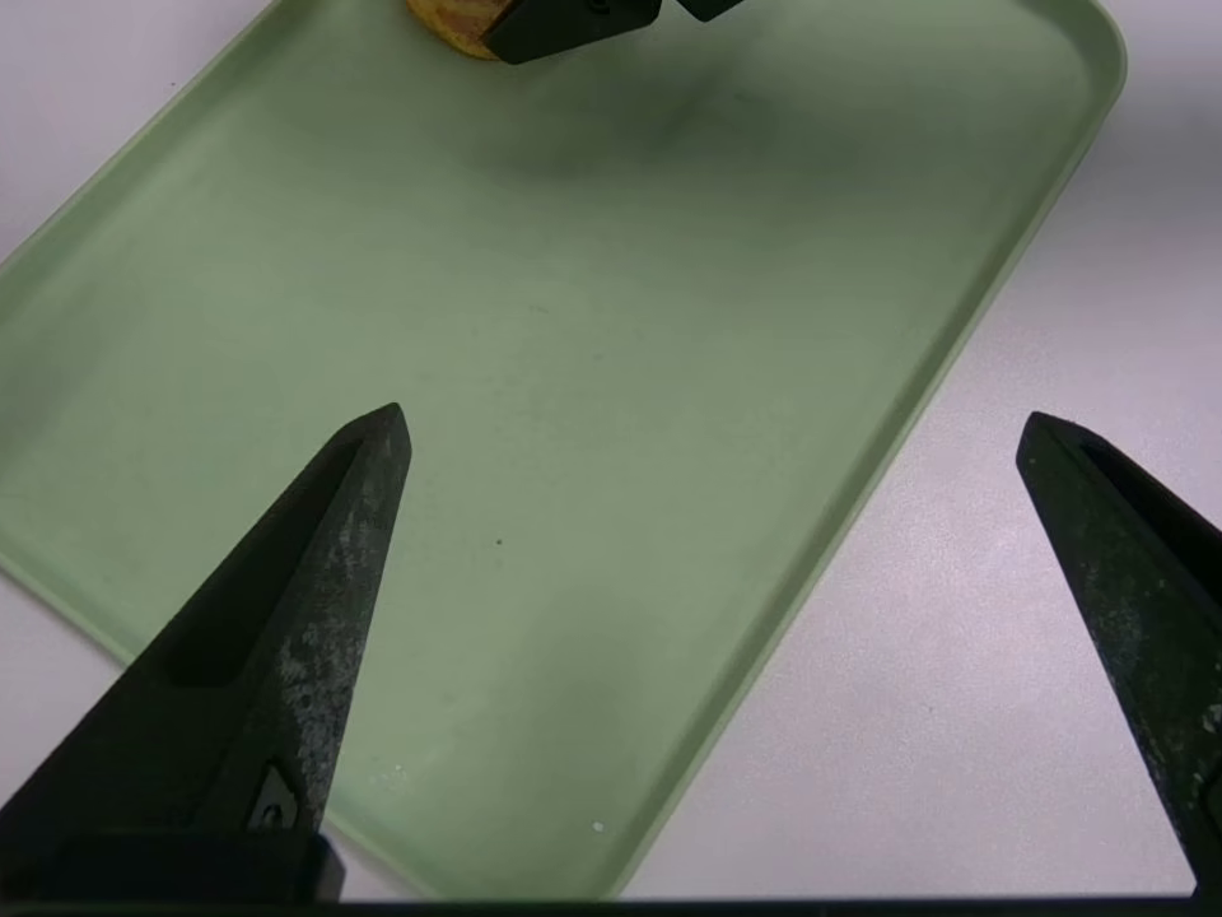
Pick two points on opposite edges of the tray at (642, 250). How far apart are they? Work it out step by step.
Real span ≈ 26.9 cm
Edges: (187, 89), (855, 509)
Apparent span = sqrt((855 - 187)^2 + (509 - 89)^2) = 789 px
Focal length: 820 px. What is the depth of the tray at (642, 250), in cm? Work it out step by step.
Depth = focal length * real span / apparent span = 820 * 26.9 / 789 = 28.0 cm
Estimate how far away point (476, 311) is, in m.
0.274
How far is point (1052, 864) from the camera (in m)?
0.237
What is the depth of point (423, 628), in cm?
24.7
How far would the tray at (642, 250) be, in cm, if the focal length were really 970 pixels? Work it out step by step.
Depth = focal length * real span / apparent span = 970 * 26.9 / 789 = 33.1 cm
